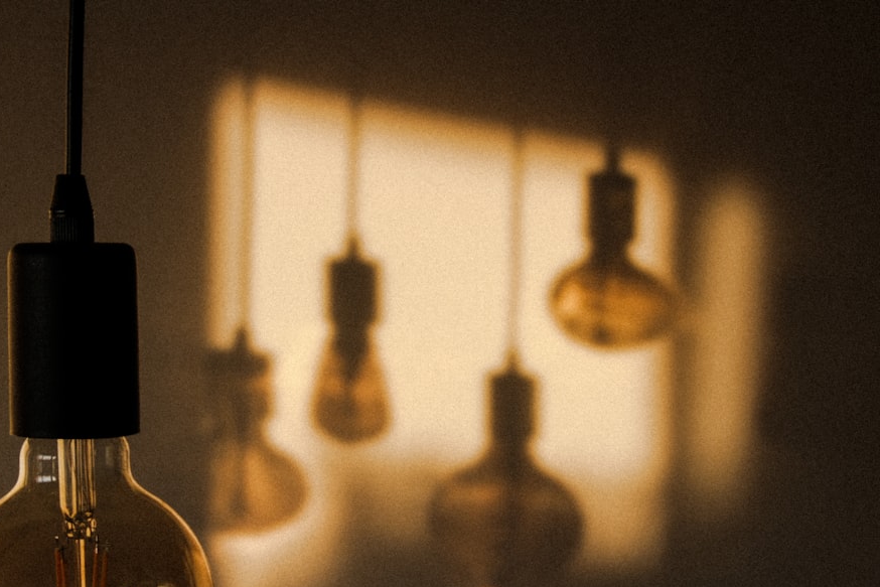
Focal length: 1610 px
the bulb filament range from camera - 56 centimetres
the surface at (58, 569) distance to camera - 56 centimetres
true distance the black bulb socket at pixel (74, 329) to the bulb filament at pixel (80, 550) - 8 centimetres
